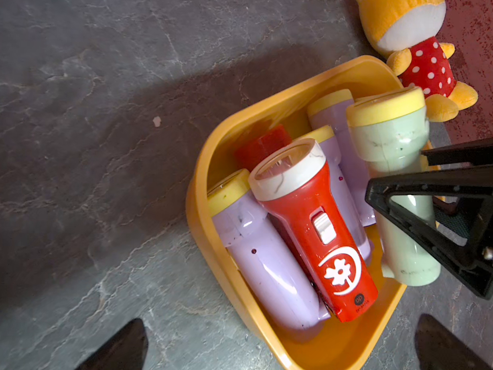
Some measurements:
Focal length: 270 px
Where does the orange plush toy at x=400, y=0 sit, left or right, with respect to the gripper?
right
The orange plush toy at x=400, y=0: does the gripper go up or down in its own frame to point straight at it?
up
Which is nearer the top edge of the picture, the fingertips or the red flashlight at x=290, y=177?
the red flashlight at x=290, y=177
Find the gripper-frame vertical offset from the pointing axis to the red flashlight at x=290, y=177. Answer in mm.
up by 21 mm
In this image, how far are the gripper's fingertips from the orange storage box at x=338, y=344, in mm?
about 111 mm
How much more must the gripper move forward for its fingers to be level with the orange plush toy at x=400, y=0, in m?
about 0.31 m
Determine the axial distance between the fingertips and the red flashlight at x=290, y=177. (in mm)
about 69 mm
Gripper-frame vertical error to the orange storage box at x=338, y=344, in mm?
down by 90 mm
